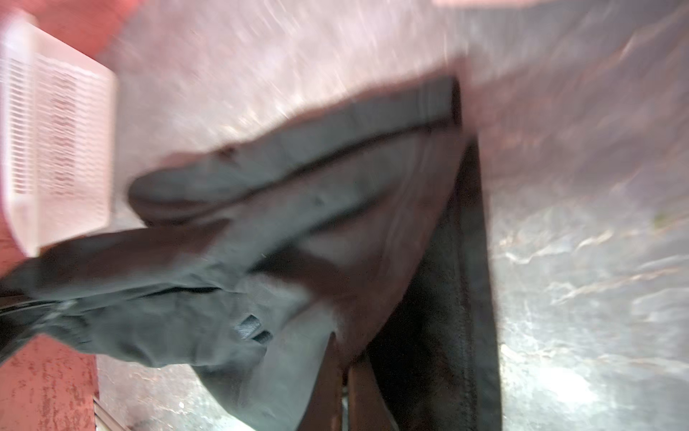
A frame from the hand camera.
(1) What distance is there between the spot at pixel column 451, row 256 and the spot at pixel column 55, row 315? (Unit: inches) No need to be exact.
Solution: Approx. 15 inches.
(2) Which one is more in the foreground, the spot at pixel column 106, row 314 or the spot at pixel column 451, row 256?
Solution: The spot at pixel column 451, row 256.
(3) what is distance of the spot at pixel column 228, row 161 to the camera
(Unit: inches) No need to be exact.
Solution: Approx. 10 inches.
